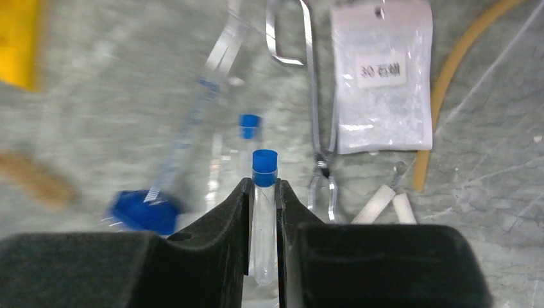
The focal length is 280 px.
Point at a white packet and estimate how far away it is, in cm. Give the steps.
Pixel: (382, 31)
Opposite edges: (336, 78), (429, 73)
Apparent size = √((429 − 336)² + (78 − 73)²) = 93 px
Real size ≈ 5.7 cm
Distance from the camera = focal length × real size ÷ apparent size = 280 × 5.7 ÷ 93 = 17.2 cm
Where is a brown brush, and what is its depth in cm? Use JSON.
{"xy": [46, 187], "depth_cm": 25.9}
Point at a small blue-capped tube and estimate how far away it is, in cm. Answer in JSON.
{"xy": [265, 156], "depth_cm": 13.6}
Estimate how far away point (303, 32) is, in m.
0.193
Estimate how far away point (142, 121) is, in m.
0.236
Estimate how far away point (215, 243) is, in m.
0.064
